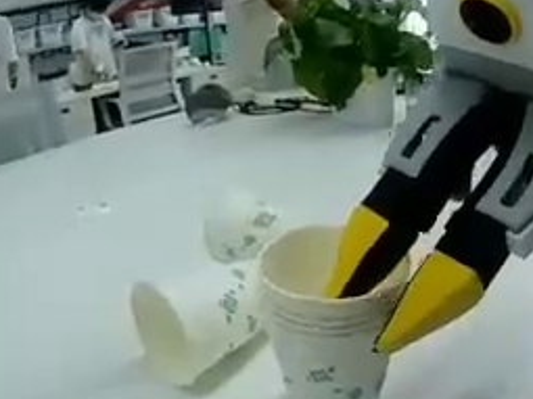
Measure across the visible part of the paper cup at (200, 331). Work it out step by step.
True span: about 5.8 cm
Endpoints: (188, 277), (209, 366)
Span in pixels = sqrt((209 - 188)^2 + (366 - 277)^2) = 91 px
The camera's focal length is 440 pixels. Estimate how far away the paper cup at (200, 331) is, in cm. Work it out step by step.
Depth = focal length * true span / span in pixels = 440 * 5.8 / 91 = 28.0 cm
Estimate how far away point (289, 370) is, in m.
0.220
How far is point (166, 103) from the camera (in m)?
2.988
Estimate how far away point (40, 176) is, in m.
0.807
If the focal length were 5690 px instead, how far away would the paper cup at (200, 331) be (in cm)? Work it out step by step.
Depth = focal length * true span / span in pixels = 5690 * 5.8 / 91 = 362.7 cm
